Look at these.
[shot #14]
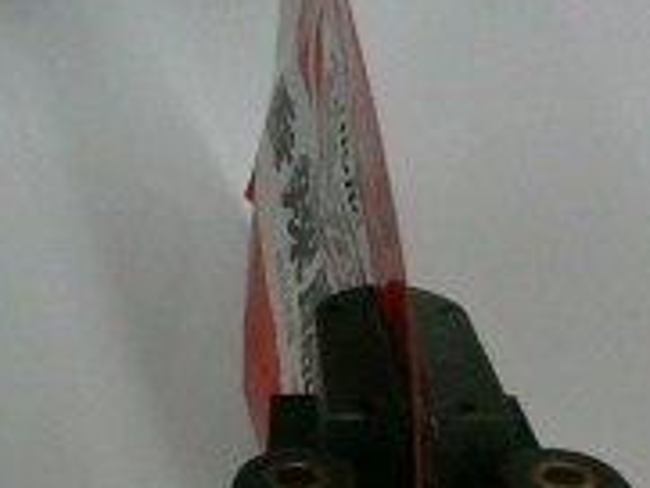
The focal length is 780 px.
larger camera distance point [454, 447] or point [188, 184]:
point [188, 184]
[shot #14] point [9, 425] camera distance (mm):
282
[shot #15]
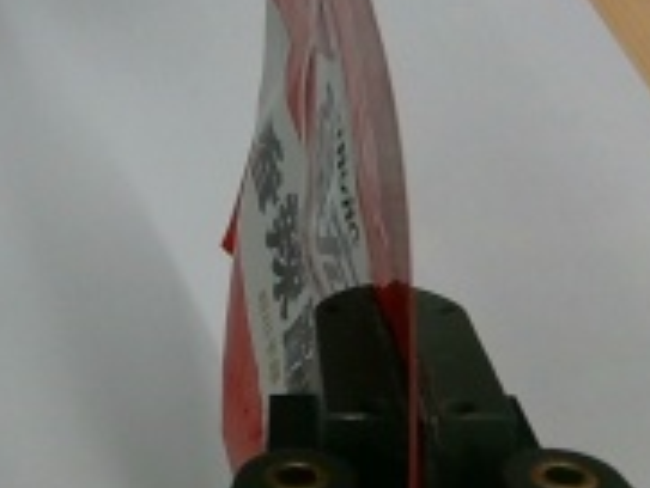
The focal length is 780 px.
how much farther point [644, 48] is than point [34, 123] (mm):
110
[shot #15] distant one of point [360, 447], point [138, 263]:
point [138, 263]
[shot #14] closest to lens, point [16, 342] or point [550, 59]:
point [16, 342]
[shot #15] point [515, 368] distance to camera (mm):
375
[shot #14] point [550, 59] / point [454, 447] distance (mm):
321
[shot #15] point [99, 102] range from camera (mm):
403
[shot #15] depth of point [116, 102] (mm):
405
